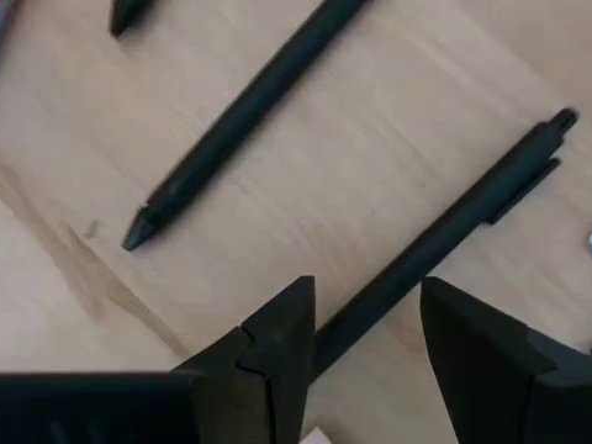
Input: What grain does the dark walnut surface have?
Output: The surface is actually a light, pale wood, with soft diagonal grain and a browner streak at left.
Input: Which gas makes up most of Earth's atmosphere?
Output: Nitrogen
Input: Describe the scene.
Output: Black pens lie diagonally on a light wooden surface. Two dark gripper fingers reach in from the bottom of the view, on either side of one pen. A few other objects are only partly visible at the edges.
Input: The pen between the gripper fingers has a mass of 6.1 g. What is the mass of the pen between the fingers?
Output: 6.1 g
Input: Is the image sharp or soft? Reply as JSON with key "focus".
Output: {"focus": "soft"}
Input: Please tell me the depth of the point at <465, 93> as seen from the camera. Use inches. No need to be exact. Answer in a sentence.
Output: It's roughly 5 in from the lens.
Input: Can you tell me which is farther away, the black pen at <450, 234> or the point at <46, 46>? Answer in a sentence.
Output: The point at <46, 46> is further away.
